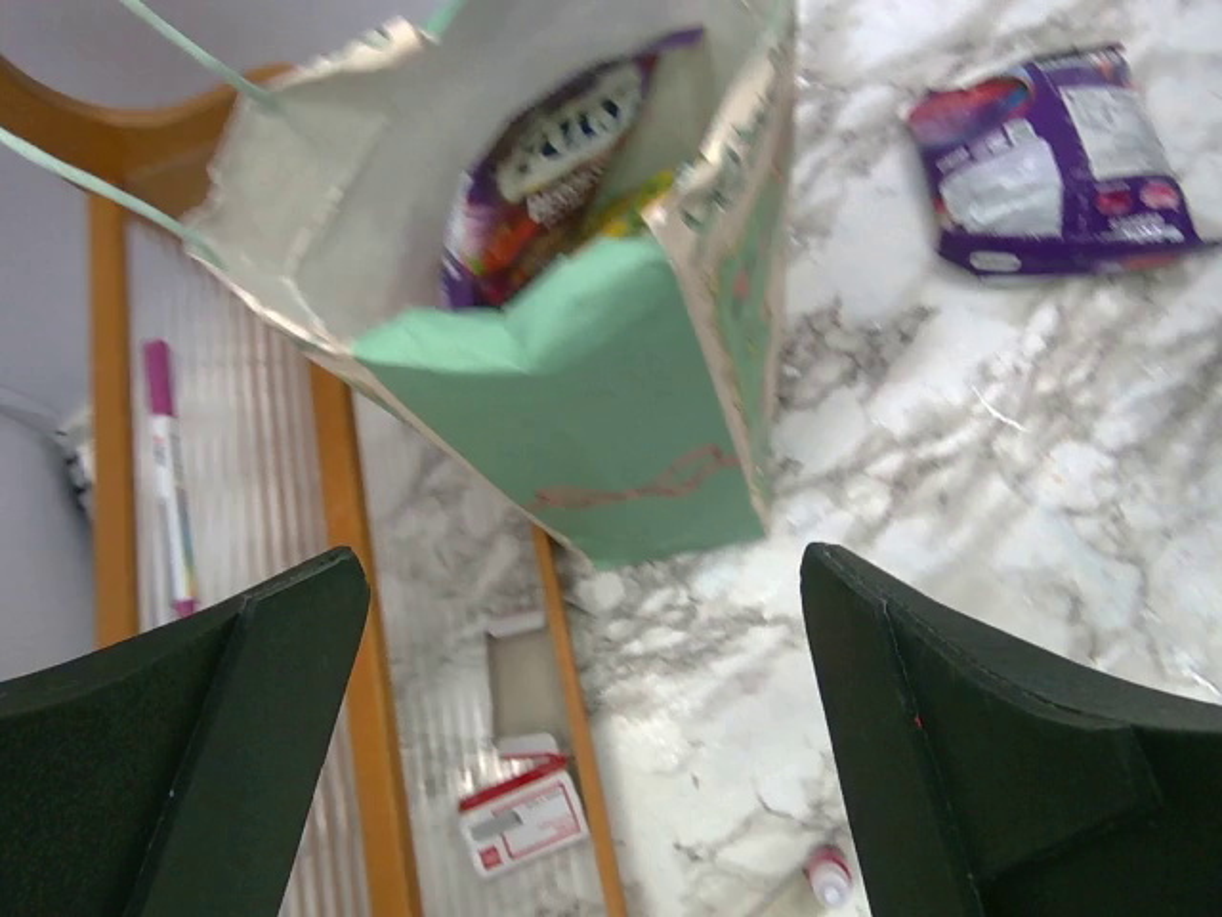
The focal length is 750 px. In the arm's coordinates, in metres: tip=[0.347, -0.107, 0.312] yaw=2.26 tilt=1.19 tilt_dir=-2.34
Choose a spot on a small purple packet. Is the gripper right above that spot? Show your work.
Small purple packet: at (1051, 180)
Going straight down, the gripper lands at: (739, 648)
Error right in the image ≈ 0.185 m
Error up in the image ≈ 0.234 m
Image right, in the arm's axes = (cos(yaw), sin(yaw)) = (cos(2.26), sin(2.26)) = (-0.636, 0.772)
Image up, in the arm's axes = (-sin(yaw), cos(yaw)) = (-0.772, -0.636)
Move = error right × image right + error up × image up = 0.185 × (-0.636, 0.772) + 0.234 × (-0.772, -0.636) = (-0.298, -0.006) m
Target = tip + move = (0.347, -0.107) + (-0.298, -0.006) = (0.049, -0.113) m
Distance to move = √((-0.298)² + (-0.006)²) = 0.298 m
Lined up (within 0.02 m)? 0.298 ≥ 0.02, so no
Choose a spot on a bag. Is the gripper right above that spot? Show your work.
Bag: at (608, 400)
Going straight down, the gripper lands at: (739, 648)
Error right in the image ≈ -0.020 m
Error up in the image ≈ 0.072 m
Image right, in the arm's axes = (cos(yaw), sin(yaw)) = (cos(2.26), sin(2.26)) = (-0.636, 0.772)
Image up, in the arm's axes = (-sin(yaw), cos(yaw)) = (-0.772, -0.636)
Move = error right × image right + error up × image up = -0.020 × (-0.636, 0.772) + 0.072 × (-0.772, -0.636) = (-0.043, -0.061) m
Target = tip + move = (0.347, -0.107) + (-0.043, -0.061) = (0.304, -0.168) m
Distance to move = √((-0.043)² + (-0.061)²) = 0.075 m
Lined up (within 0.02 m)? 0.075 ≥ 0.02, so no
